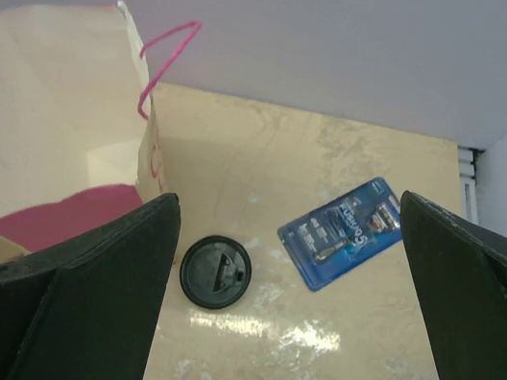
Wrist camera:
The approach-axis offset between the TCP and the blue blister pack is 18 cm.
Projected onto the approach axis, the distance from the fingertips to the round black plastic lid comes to 12 cm.
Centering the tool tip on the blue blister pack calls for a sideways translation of 6 cm to the right.
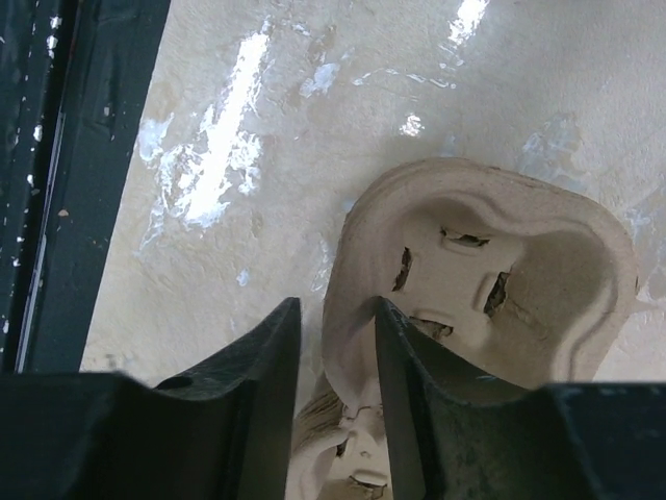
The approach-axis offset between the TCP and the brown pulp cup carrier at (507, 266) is 3 cm.
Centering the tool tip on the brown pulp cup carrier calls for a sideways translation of 7 cm to the right.
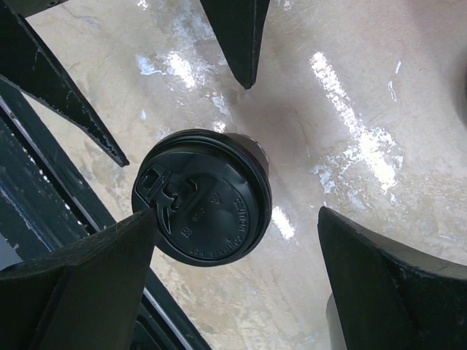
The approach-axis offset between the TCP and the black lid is 2 cm.
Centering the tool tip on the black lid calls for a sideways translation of 2 cm to the left.
